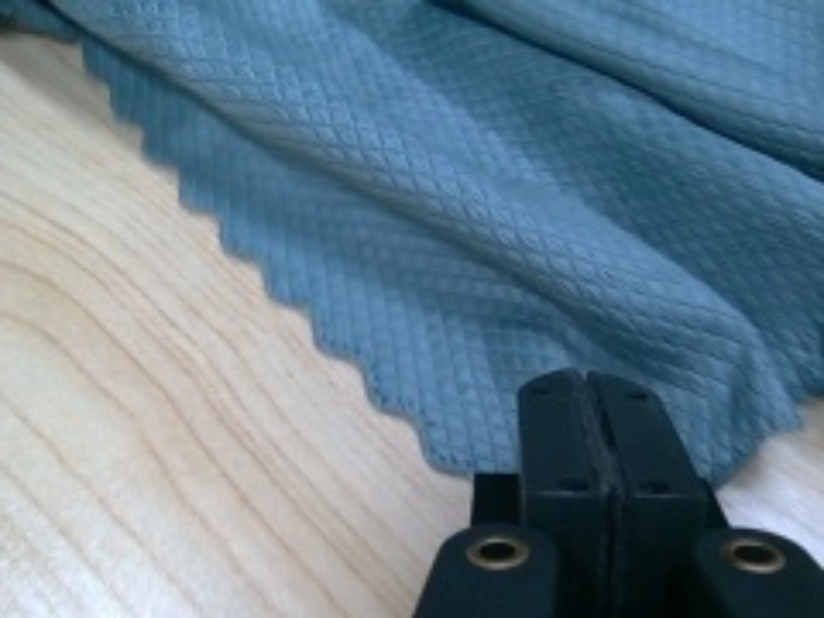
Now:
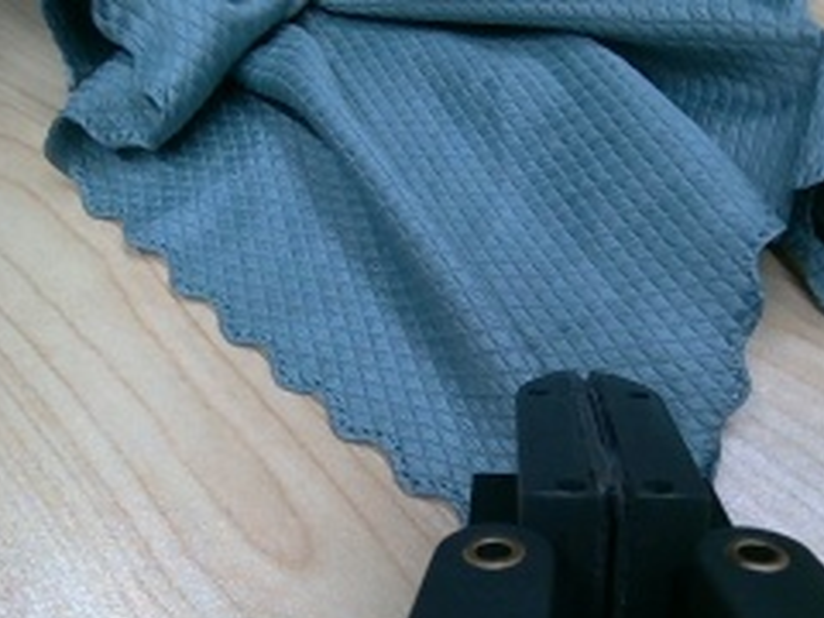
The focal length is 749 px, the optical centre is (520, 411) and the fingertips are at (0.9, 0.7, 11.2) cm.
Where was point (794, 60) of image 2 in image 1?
out of view
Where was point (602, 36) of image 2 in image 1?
[684, 111]
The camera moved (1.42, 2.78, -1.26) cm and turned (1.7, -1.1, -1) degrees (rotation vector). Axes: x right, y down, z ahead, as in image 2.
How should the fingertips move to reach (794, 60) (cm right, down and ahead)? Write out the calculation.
Same point in image 1: out of view, so can't triangulate
Depth ≈ 11.9 cm
Right of the camera = (x - centre x) · depth / focal length = (794 - 520) · 11.9 / 749 = 4.4 cm
Down from the camera = (y - centre y) · depth / focal length = (60 - 411) · 11.9 / 749 = -5.6 cm
From the fingertips = (right, down, depth) - fingertips = (4.4, -5.6, 11.9) - (0.9, 0.7, 11.2) = (3.5, -6.3, 0.7) cm
Would the fingertips close on that exact spot? no
